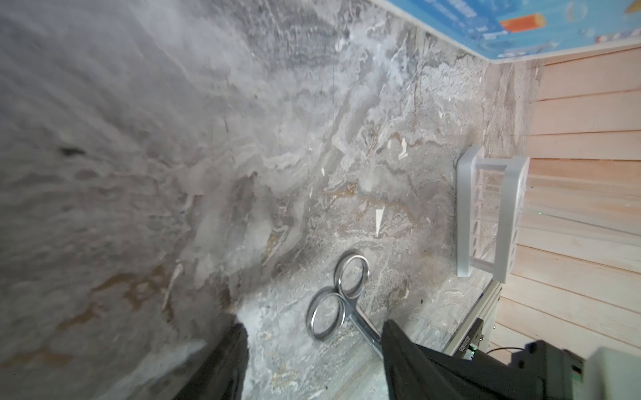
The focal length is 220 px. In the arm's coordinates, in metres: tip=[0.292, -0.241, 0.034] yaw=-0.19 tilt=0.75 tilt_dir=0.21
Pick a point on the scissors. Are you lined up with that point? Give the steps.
Scissors: pixel (350, 311)
Spot straight below the gripper: (282, 310)
Offset right in the image ≈ 0.053 m
Offset up in the image ≈ -0.025 m
Image right, in the arm's axes = (cos(yaw), sin(yaw)) = (cos(-0.19), sin(-0.19)) = (0.982, -0.189)
Image up, in the arm's axes = (-sin(yaw), cos(yaw)) = (0.189, 0.982)
Move = offset right * image right + offset up * image up = 0.053 * (0.982, -0.189) + (-0.025) * (0.189, 0.982) = (0.047, -0.035) m
New position = tip + move = (0.292, -0.241) + (0.047, -0.035) = (0.339, -0.276) m
Length of the move = sqrt(0.047^2 + (-0.035)^2) = 0.059 m
Lined up (within 0.02 m)? 0.059 >= 0.02, so no
